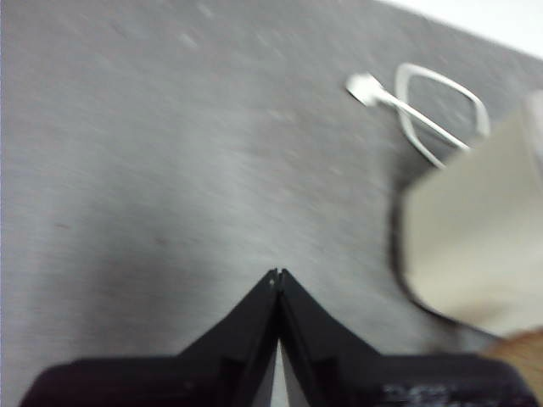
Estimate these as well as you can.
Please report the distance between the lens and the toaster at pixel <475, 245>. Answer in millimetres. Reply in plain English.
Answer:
Approximately 308 mm.
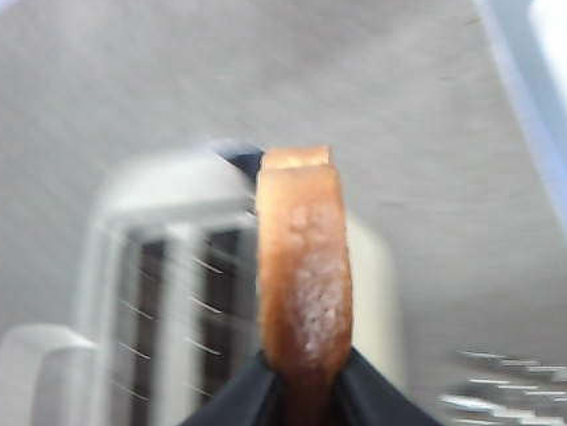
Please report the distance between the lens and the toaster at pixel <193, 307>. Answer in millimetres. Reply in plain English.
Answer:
Approximately 368 mm.
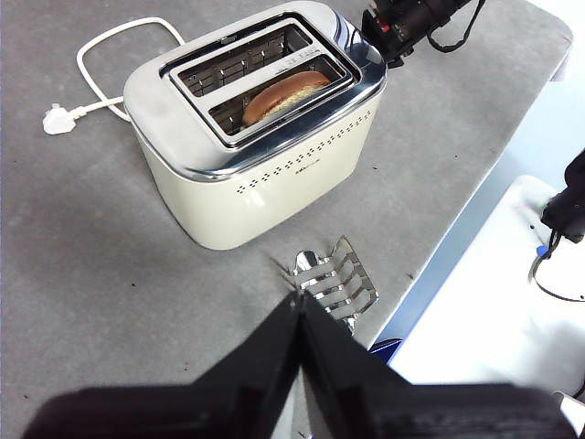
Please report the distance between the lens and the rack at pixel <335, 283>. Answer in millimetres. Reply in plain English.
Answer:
Approximately 499 mm.
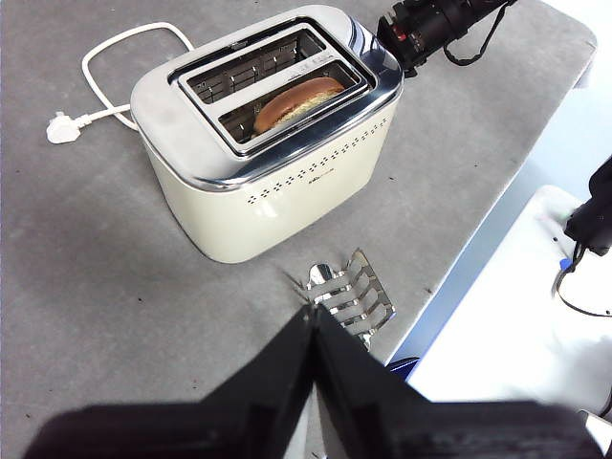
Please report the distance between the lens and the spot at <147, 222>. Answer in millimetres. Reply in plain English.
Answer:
Approximately 524 mm.
